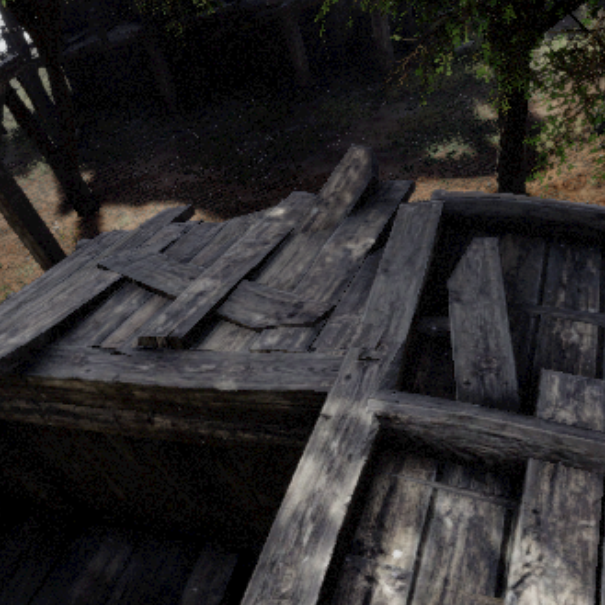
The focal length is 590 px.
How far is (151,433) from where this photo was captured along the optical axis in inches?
192

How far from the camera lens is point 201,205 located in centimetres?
1408

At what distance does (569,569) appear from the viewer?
282cm

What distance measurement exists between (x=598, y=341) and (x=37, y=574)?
6.92 m

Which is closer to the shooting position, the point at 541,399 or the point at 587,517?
the point at 587,517

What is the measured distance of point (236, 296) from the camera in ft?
16.6

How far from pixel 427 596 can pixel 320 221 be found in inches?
158

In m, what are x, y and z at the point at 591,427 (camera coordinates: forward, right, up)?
(3.31, 1.66, -0.73)

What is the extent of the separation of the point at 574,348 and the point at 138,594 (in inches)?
216

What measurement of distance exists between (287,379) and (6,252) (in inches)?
509

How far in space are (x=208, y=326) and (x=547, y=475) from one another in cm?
280

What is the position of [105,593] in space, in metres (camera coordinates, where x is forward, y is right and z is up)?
(6.67, -2.31, -3.43)

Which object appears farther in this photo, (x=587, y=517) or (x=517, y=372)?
(x=517, y=372)

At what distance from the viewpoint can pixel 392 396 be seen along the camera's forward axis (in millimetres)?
3606

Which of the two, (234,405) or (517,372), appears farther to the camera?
(234,405)

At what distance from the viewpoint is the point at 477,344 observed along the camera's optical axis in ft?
12.8

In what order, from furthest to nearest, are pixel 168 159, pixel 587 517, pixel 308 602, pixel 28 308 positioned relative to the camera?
pixel 168 159 → pixel 28 308 → pixel 587 517 → pixel 308 602

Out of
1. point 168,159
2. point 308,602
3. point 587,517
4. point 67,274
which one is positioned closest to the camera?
point 308,602

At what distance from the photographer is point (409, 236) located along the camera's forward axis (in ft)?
15.7

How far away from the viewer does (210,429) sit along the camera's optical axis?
14.9ft

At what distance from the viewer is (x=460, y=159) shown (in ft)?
41.3

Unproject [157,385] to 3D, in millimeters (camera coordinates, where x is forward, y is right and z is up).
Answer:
(4389, -1088, -635)

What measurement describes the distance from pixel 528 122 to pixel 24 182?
45.9ft
